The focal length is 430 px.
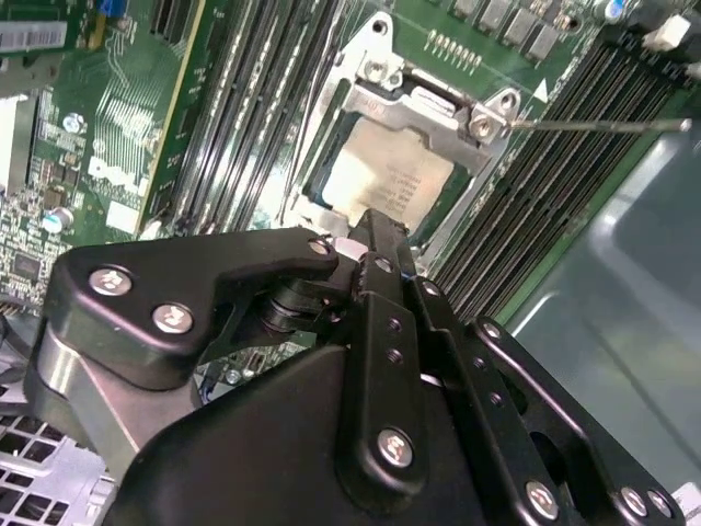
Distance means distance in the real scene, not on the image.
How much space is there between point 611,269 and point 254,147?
6.04 inches

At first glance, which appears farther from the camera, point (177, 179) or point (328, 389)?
point (177, 179)

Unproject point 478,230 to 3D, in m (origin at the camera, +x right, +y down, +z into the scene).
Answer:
(0.058, -0.013, 0.194)

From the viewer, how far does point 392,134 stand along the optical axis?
168 millimetres

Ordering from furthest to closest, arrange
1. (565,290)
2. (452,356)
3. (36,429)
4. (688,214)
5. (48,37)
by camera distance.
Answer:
(36,429) → (565,290) → (688,214) → (48,37) → (452,356)

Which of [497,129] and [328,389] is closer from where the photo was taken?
[328,389]

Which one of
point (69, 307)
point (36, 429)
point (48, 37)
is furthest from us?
point (36, 429)

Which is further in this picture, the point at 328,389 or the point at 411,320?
the point at 411,320

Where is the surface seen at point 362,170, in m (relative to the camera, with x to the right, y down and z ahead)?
(0.005, -0.036, 0.174)

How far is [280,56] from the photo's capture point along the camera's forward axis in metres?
0.160

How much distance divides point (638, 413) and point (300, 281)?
0.395ft

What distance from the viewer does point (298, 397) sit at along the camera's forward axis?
7.2 centimetres

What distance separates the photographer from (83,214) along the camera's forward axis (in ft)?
0.632

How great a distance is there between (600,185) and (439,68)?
8.6 cm

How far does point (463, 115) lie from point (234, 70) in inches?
3.51

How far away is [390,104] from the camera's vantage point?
0.154 metres

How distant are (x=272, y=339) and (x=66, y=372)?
0.154 feet

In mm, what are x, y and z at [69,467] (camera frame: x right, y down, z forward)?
(-150, 111, 230)

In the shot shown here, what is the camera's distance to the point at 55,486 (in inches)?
8.68

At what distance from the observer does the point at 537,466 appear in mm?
73

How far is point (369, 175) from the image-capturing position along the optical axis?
0.176m

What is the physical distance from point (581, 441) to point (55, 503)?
246mm

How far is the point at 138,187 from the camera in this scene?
0.613ft
